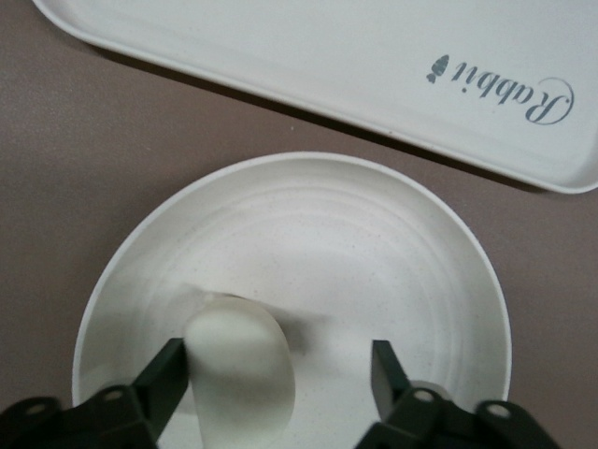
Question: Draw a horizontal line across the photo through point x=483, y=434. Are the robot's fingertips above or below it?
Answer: above

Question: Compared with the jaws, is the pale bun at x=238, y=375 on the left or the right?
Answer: left

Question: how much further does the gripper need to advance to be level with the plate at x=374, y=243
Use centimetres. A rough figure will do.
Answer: 2 centimetres

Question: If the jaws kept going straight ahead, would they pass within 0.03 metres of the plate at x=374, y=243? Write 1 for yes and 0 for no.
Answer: 0

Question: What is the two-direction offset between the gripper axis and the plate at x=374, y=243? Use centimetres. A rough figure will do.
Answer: right by 5 centimetres; up by 5 centimetres

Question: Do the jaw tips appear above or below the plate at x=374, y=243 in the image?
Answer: below

